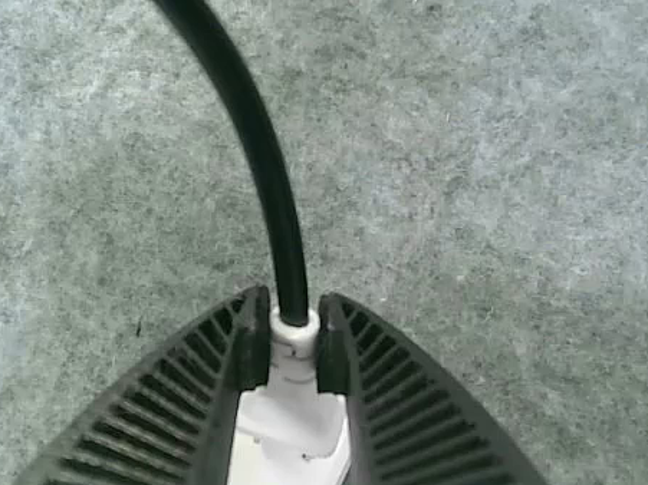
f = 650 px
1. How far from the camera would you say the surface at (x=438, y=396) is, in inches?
4.0 in
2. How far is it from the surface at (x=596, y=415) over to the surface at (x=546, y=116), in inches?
3.2 in
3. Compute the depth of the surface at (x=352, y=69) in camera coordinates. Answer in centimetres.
19.3 cm
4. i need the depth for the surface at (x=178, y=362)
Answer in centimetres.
10.6 cm
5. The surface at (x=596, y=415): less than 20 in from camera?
Yes
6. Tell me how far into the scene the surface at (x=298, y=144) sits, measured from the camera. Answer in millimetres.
196 mm
